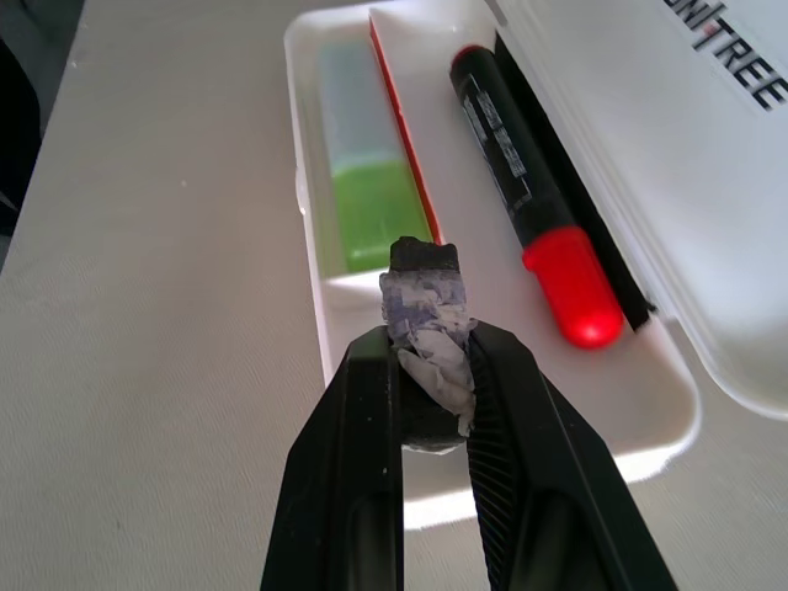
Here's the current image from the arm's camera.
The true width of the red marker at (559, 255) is 17mm.
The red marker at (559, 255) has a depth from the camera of 146mm.
